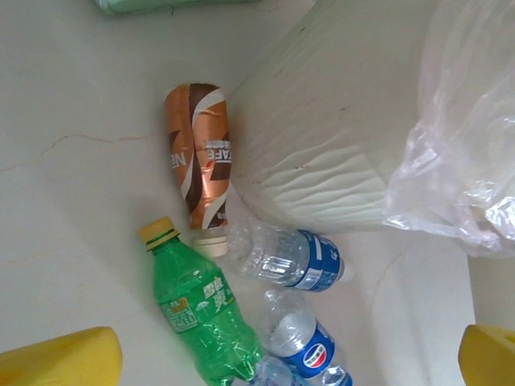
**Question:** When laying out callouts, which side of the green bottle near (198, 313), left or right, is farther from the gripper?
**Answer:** left

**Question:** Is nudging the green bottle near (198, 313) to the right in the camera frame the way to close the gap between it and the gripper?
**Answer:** yes

